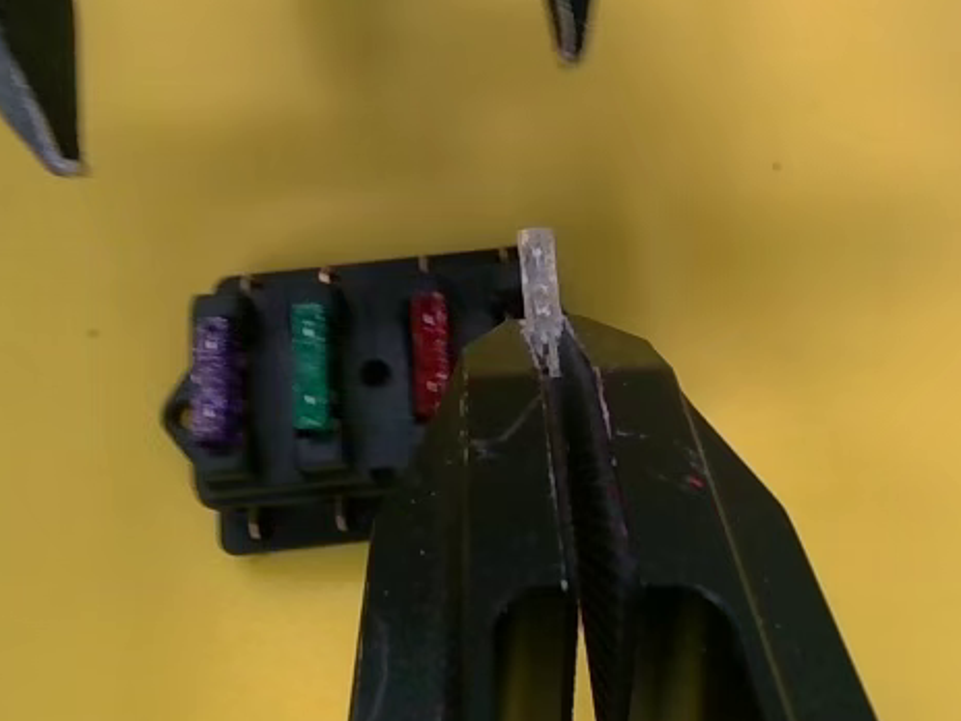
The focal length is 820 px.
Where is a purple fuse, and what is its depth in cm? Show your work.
Pixel: (218, 371)
Endpoints: (215, 318), (215, 448)
Span in the image = 448 - 318 = 130 px
Real span ~ 2.2 cm
Distance from the camera = focal length * real span / span in the image = 820 * 2.2 / 130 = 13.9 cm
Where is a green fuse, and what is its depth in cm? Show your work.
Pixel: (311, 392)
Endpoints: (309, 303), (312, 431)
Span in the image = sqrt((312 - 309)**2 + (431 - 303)**2) = 128 px
Real span ~ 2.2 cm
Distance from the camera = focal length * real span / span in the image = 820 * 2.2 / 128 = 14.1 cm
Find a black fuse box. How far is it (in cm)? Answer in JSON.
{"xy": [293, 475], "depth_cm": 13.6}
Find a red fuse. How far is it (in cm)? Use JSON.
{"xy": [429, 324], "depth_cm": 14.1}
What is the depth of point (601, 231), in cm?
16.0
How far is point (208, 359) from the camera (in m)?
0.136
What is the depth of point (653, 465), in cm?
6.7
